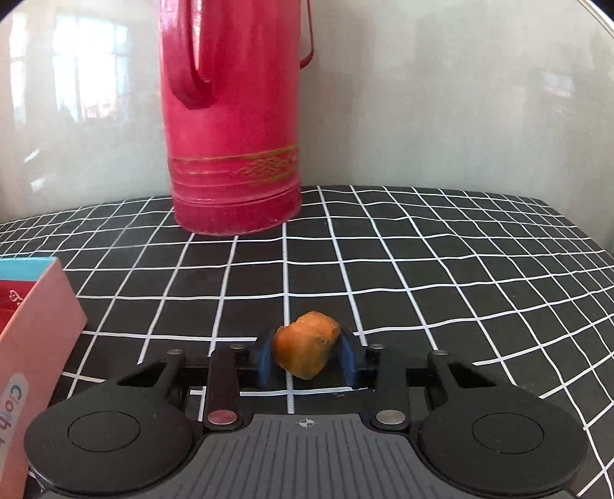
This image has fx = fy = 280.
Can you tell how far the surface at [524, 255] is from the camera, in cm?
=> I'd say 25.3 cm.
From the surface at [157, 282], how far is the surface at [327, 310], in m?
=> They're about 0.135 m apart.
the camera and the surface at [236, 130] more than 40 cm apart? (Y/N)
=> N.
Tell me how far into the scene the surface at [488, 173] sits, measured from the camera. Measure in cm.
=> It's about 40.2 cm away.
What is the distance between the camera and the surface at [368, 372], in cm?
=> Close to 9.1 cm.
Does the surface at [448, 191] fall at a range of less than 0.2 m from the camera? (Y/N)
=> N.
